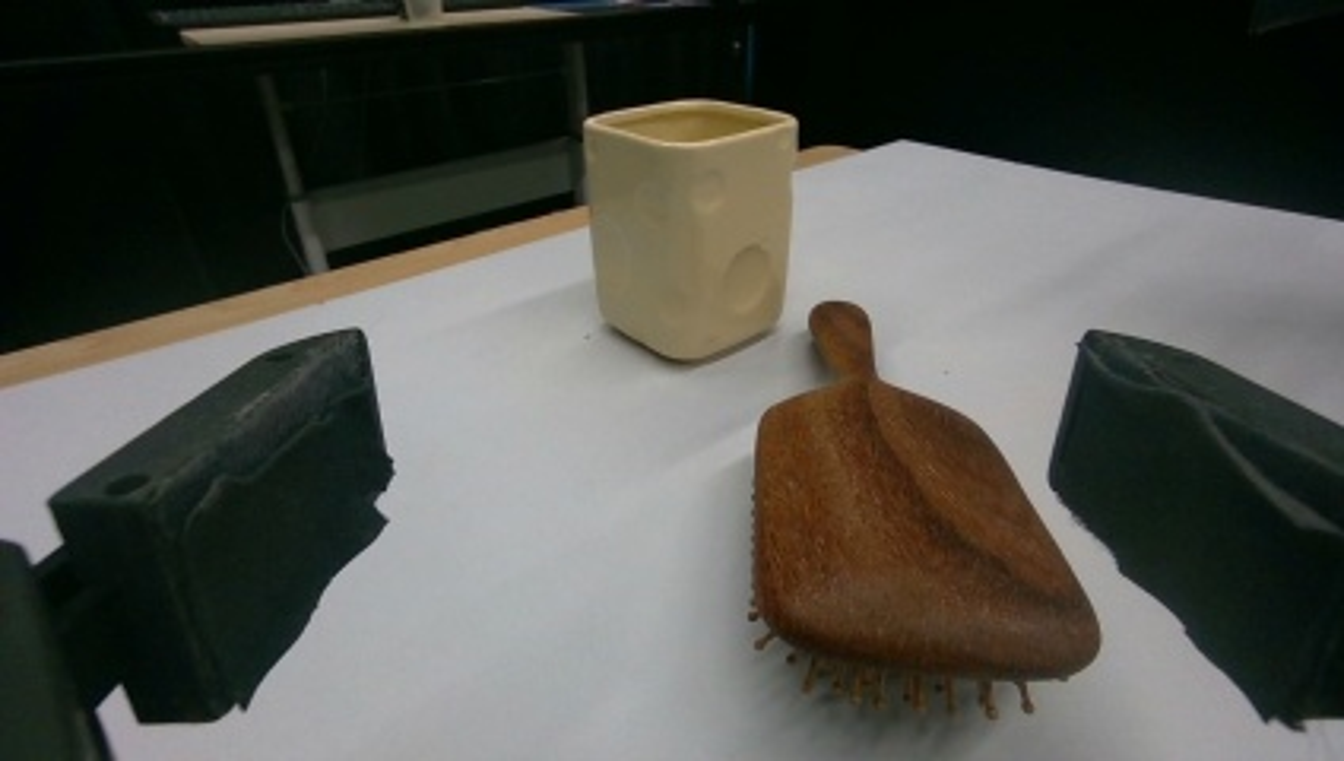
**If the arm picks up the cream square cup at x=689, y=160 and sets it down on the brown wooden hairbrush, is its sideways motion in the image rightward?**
yes

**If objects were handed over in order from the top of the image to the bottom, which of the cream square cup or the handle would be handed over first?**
the cream square cup

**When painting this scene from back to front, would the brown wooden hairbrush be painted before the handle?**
no

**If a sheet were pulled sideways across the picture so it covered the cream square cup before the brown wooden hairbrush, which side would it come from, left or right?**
left

